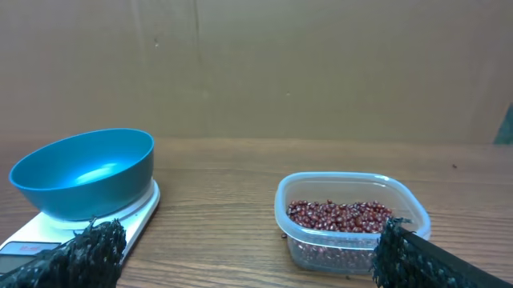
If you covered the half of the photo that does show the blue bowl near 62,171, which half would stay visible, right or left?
right
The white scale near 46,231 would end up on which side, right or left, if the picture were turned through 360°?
left
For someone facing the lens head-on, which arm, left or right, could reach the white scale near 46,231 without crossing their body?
right
